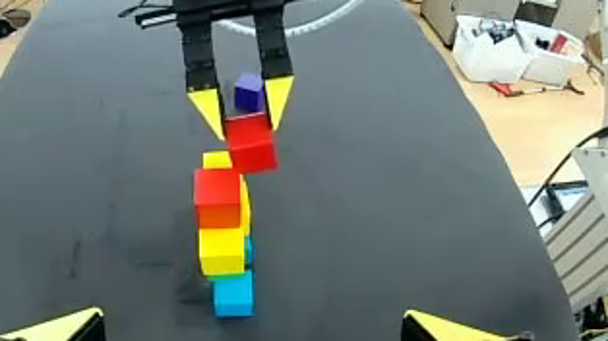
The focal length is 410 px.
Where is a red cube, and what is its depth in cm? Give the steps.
Pixel: (252, 140)
Edge pixels: (245, 115), (254, 170)
Size in the image = √((254 − 245)² + (170 − 115)²) = 56 px
Actual size ≈ 4.0 cm
Distance = focal length × actual size ÷ size in the image = 410 × 4.0 ÷ 56 = 29.3 cm
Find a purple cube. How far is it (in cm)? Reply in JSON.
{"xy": [246, 95], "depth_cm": 47.7}
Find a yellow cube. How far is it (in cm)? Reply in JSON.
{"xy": [221, 247], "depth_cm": 27.4}
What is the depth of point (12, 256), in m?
0.35
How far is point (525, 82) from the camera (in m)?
1.87
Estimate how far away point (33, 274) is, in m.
0.34
